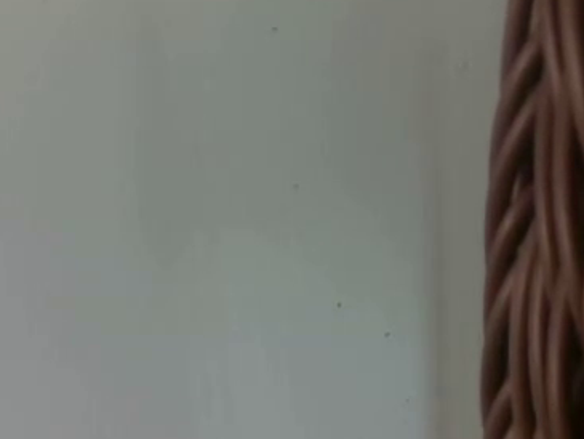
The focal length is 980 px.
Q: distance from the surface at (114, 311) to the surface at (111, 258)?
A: I'd say 12 millimetres.
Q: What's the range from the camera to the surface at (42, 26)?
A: About 207 millimetres.
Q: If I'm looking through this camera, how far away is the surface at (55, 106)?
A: 209 millimetres, roughly.
